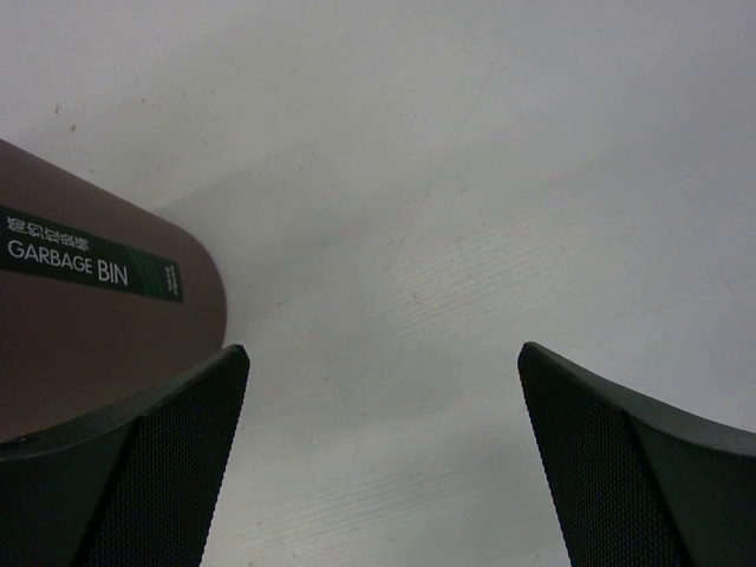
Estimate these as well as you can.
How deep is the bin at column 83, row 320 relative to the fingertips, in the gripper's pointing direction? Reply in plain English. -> 1.6 inches more.
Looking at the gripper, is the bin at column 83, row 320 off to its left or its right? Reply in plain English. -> It's left for the bin at column 83, row 320.
